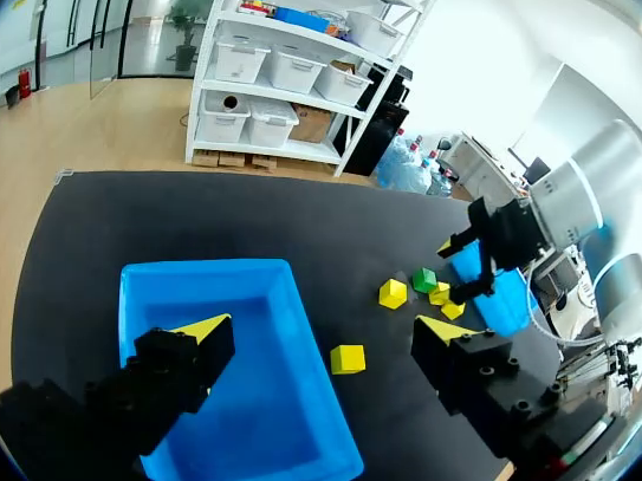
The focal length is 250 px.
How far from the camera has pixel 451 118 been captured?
235.3 cm

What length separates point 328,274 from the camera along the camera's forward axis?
35.4 cm

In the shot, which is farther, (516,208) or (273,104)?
(273,104)

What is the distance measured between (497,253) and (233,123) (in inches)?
56.23

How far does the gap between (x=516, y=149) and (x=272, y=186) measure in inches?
164.04

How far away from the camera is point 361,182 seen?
193.6 cm

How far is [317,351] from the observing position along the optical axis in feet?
0.678

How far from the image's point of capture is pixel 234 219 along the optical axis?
35.1 cm

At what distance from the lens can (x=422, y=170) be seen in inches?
63.79

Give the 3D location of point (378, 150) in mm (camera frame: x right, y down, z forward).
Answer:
(457, -705, 1837)

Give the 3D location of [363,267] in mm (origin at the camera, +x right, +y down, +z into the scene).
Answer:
(67, 43, 391)

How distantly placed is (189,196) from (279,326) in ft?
0.782

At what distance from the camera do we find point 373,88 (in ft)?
4.780

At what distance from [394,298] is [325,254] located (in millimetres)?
121

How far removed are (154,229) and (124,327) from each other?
173 mm

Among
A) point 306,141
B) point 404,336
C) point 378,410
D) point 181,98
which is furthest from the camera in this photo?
point 181,98

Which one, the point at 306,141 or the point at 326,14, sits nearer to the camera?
the point at 326,14

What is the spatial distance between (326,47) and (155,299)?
1877 millimetres

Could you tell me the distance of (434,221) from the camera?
0.588 metres

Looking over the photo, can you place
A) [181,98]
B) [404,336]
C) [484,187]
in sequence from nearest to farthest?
[404,336]
[181,98]
[484,187]

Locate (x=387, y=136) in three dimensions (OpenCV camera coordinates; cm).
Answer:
(50.9, -79.5, 174.6)

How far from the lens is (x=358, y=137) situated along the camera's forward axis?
5.324 ft

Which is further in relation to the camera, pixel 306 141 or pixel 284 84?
pixel 306 141
